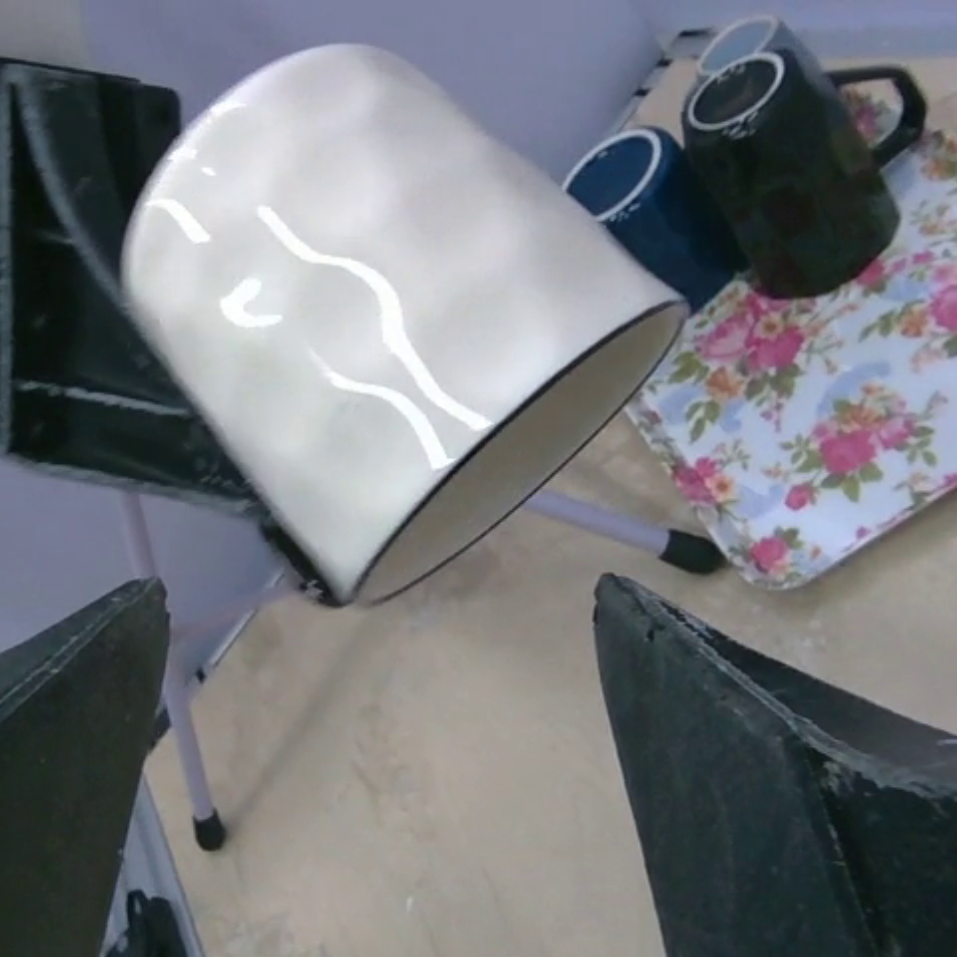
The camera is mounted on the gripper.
Input: To find the mug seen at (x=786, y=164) in a copy of this photo rotated 180 degrees, should you look on the left or right?
Output: left
Input: If this image were projected onto a see-through screen, is the mug on the right or left for viewers on the projector's side?
Output: right
Input: Which vertical rule-of-thirds line is the dark blue cup farther from: right or left?
Output: left
Input: Sharing only one half of the picture, left or right, which half would mostly leave out the dark blue cup?
Output: left
